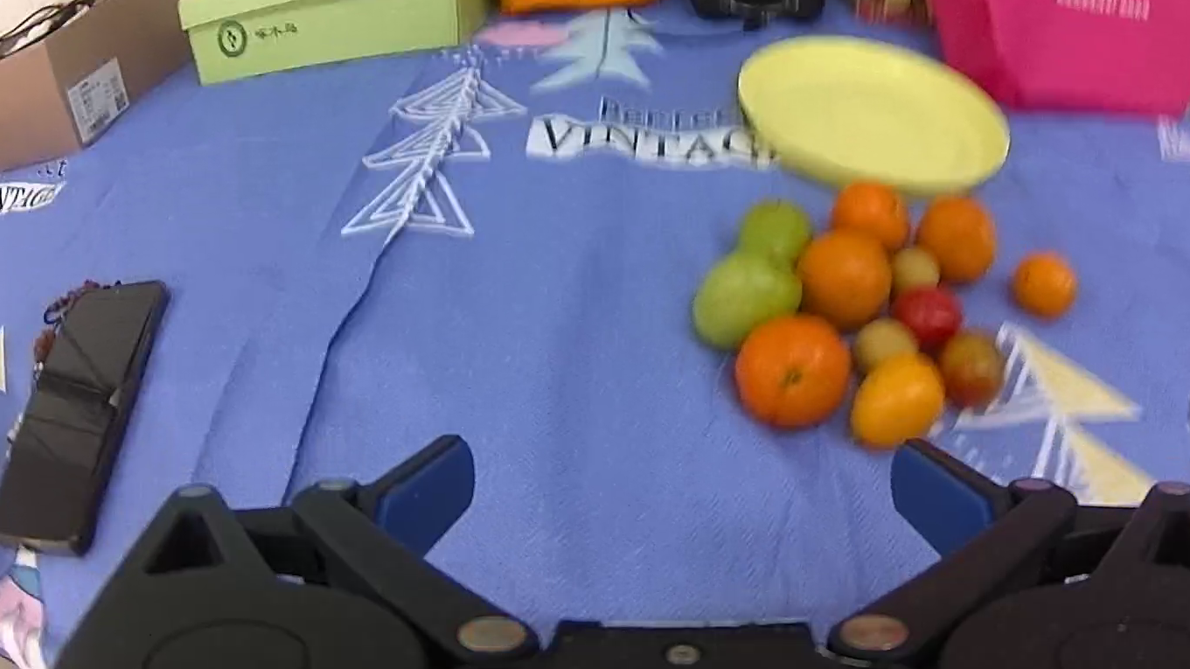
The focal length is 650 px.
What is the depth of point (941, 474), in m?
0.107
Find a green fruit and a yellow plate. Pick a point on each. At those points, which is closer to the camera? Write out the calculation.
Green fruit: at (745, 290), depth ~ 26.7 cm
Yellow plate: at (847, 109), depth ~ 43.9 cm
Comparison: 26.7 < 43.9
Answer: green fruit
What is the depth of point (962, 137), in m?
0.426
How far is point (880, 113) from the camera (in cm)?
43.9
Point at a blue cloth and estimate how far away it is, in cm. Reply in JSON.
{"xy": [478, 240], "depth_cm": 32.3}
